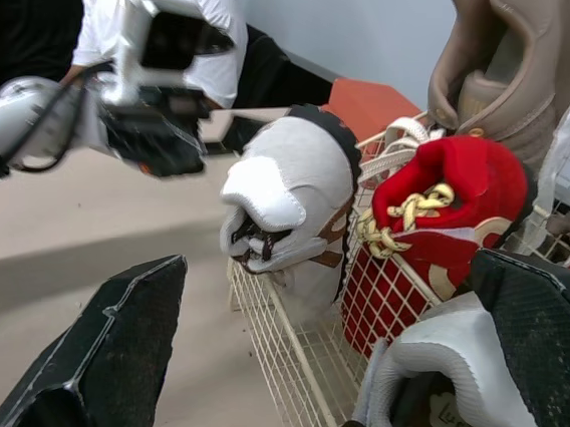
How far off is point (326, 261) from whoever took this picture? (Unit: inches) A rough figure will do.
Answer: 10 inches
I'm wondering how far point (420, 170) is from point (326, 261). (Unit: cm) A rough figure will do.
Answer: 8 centimeters
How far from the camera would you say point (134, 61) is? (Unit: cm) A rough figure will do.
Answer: 26 centimeters
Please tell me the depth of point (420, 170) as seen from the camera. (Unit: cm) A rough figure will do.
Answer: 22 centimeters
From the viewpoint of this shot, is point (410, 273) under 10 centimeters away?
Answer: no
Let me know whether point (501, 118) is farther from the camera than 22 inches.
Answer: no
